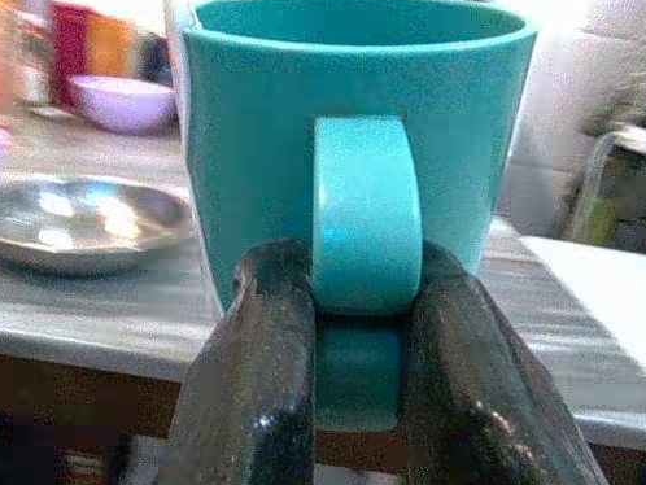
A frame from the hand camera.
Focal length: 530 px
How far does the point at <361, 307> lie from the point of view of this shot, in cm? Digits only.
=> 7.6
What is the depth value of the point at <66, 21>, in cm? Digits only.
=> 79.7
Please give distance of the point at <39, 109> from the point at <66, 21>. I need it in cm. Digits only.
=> 14.2
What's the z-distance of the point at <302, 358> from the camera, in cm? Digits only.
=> 6.3
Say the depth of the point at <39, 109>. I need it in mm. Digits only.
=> 787
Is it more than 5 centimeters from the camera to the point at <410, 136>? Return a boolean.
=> true
